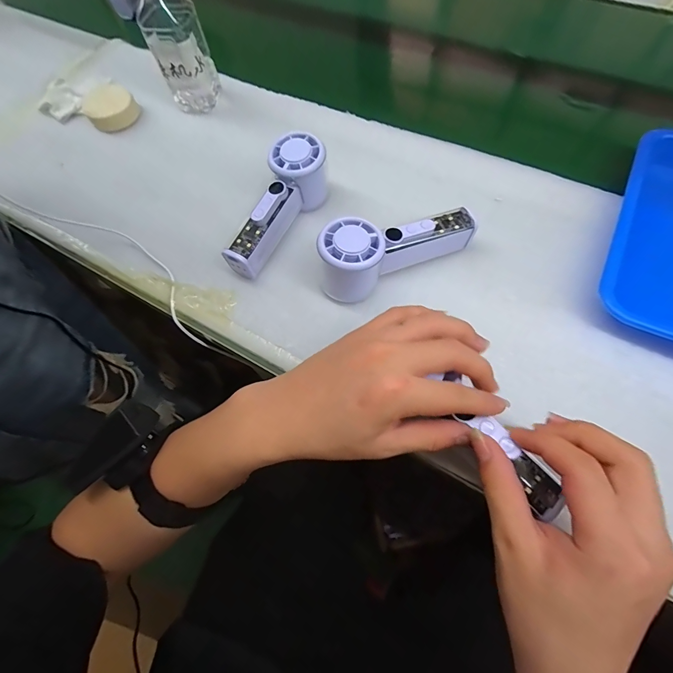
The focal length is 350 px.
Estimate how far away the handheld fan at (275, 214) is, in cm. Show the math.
Opposite edges: (313, 134), (245, 279)
Real size ~ 16.1 cm
Size in pixels = sqrt((313 - 245)**2 + (279 - 134)**2) = 160 px
Depth = focal length * real size / size in pixels = 350 * 16.1 / 160 = 35.2 cm
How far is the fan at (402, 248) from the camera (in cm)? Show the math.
Opposite edges: (316, 245), (475, 230)
Real size ~ 15.0 cm
Size in pixels = sqrt((475 - 316)**2 + (245 - 230)**2) = 160 px
Depth = focal length * real size / size in pixels = 350 * 15.0 / 160 = 32.8 cm
